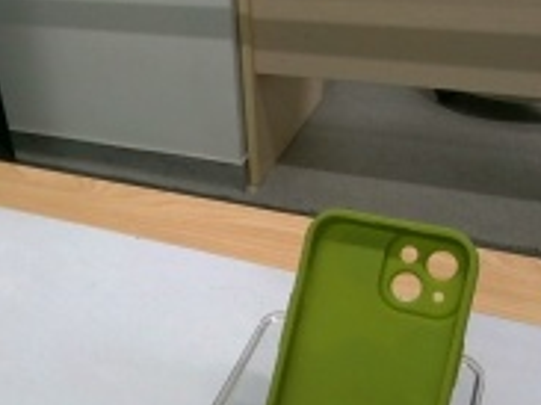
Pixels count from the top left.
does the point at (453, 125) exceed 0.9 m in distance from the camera Yes
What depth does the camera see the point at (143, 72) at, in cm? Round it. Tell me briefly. The distance from the camera to the point at (143, 72) is 163 cm.
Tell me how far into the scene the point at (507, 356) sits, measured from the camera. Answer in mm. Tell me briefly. The range from the camera to the point at (507, 356) is 382 mm.
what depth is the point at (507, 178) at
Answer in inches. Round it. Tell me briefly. The distance between the lens and the point at (507, 178) is 69 in.
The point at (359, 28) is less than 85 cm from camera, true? No
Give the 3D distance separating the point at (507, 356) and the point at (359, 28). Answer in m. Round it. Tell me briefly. Going straight from the point at (507, 356) to the point at (359, 28) covers 1.14 m.
